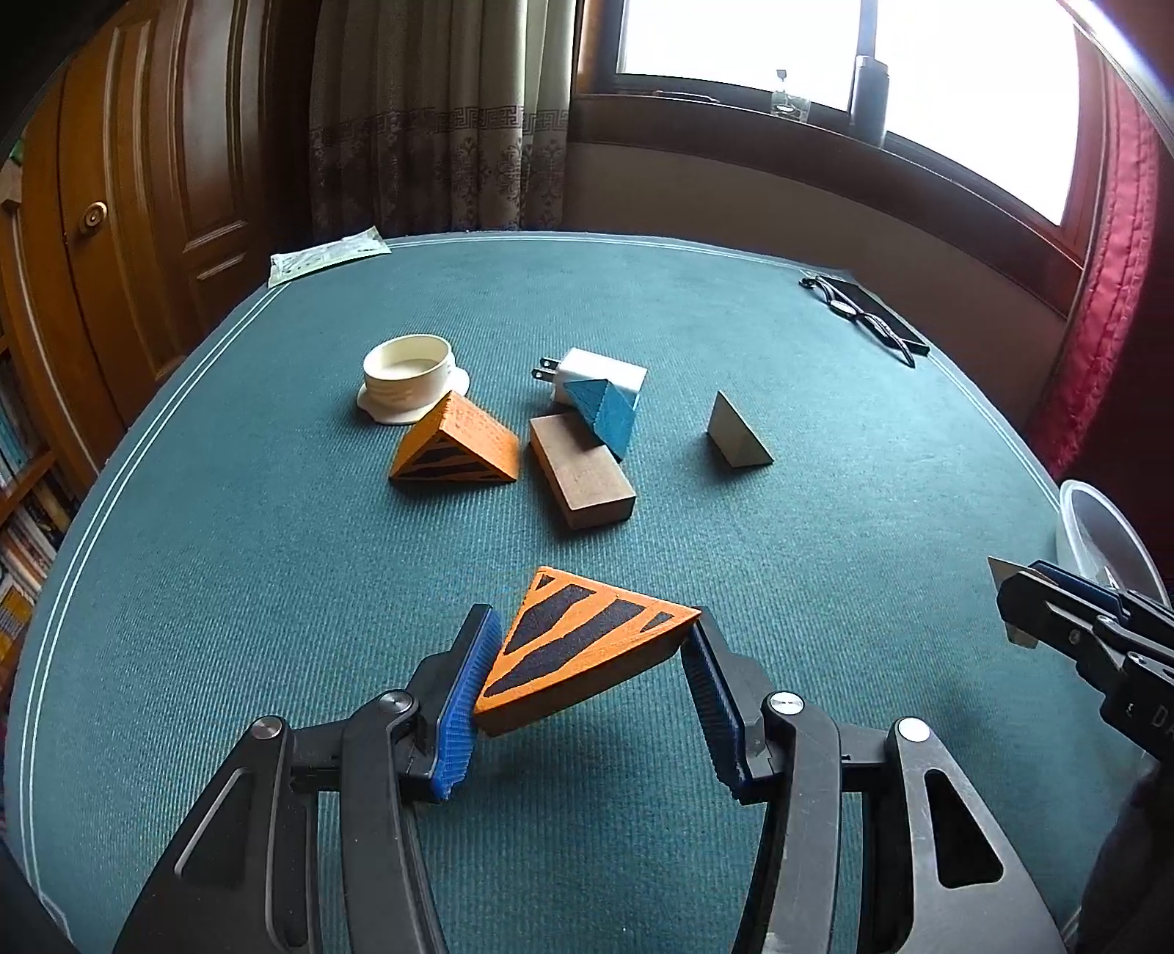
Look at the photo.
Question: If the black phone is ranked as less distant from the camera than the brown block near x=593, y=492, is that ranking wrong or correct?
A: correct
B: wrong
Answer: B: wrong

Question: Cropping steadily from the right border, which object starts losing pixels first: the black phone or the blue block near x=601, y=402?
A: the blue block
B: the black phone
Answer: B: the black phone

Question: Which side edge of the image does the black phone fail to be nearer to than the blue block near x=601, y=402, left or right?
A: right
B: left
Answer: B: left

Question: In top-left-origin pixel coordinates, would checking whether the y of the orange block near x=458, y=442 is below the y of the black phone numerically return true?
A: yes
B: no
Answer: B: no

